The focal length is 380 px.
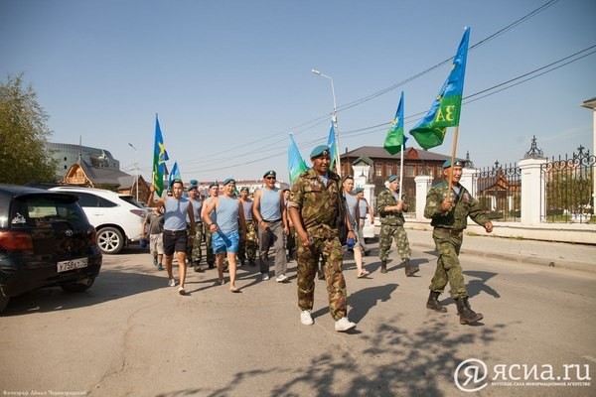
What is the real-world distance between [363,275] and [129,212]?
22.6ft

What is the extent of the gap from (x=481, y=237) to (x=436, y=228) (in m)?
10.2

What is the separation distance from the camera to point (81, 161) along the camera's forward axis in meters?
61.2

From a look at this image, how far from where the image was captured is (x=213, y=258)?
8.52 m

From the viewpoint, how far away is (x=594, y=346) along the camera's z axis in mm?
3705

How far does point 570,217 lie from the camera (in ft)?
39.8

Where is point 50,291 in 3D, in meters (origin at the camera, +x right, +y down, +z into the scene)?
(-3.87, 1.45, 5.96)

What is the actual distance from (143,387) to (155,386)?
0.09m

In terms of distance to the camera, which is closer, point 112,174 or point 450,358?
point 450,358

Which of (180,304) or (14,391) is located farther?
(180,304)

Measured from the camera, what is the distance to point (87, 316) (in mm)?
4727

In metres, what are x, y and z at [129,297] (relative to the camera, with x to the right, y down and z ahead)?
(-2.52, 1.48, 5.71)

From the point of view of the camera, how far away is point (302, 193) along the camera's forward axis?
173 inches

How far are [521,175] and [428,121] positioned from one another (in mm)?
9081

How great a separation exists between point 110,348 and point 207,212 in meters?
3.13

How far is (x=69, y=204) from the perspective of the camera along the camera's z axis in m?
5.56

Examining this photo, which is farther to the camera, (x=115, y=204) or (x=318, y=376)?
(x=115, y=204)

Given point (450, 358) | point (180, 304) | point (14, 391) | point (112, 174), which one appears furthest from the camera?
point (112, 174)

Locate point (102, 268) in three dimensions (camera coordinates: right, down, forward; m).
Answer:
(-4.19, 1.50, 8.19)

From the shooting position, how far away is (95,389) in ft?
9.43

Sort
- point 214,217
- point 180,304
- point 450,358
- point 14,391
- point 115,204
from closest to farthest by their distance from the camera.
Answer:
point 14,391
point 450,358
point 180,304
point 214,217
point 115,204

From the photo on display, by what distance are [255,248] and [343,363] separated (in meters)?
5.94

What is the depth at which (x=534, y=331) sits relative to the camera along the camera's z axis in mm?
4121
